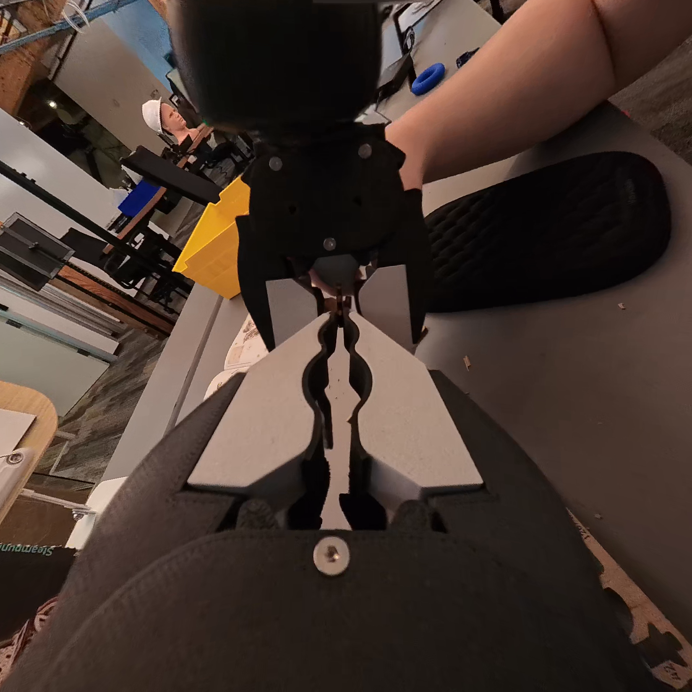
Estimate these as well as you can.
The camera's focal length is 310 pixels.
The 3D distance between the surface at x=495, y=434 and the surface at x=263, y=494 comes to 56 millimeters.
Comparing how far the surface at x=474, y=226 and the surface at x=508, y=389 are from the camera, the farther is the surface at x=474, y=226.
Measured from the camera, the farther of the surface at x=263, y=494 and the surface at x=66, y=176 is the surface at x=66, y=176.
